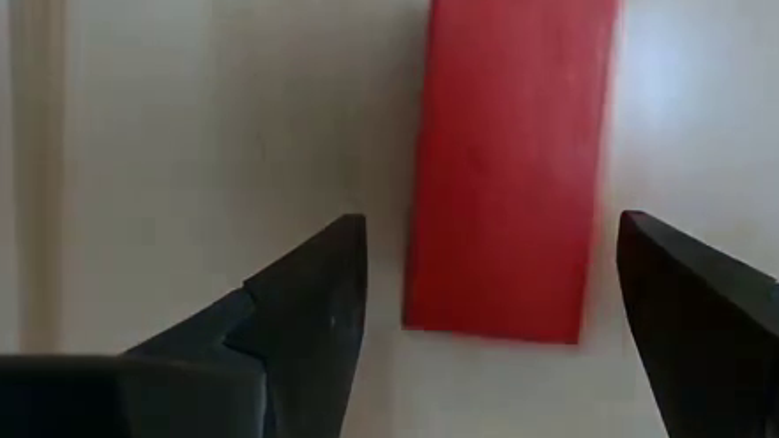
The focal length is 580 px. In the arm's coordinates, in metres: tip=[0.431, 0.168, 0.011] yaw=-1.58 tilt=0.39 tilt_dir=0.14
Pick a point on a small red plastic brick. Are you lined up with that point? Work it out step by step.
Small red plastic brick: at (511, 149)
Spot straight below the gripper: (486, 240)
Gap right in the picture ≈ 0.003 m
Gap up in the picture ≈ 0.016 m
Picture right, in the arm's axes = (cos(yaw), sin(yaw)) = (cos(-1.58), sin(-1.58)) = (-0.009, -1.000)
Picture up, in the arm's axes = (-sin(yaw), cos(yaw)) = (1.000, -0.009)
Move = gap right · picture right + gap up · picture up = 0.003 · (-0.009, -1.000) + 0.016 · (1.000, -0.009) = (0.016, -0.003) m
New position = tip + move = (0.431, 0.168) + (0.016, -0.003) = (0.447, 0.165) m
Length of the move = √(0.016² + (-0.003)²) = 0.016 m
Lined up (within 0.02 m)? 0.016 < 0.02, so yes
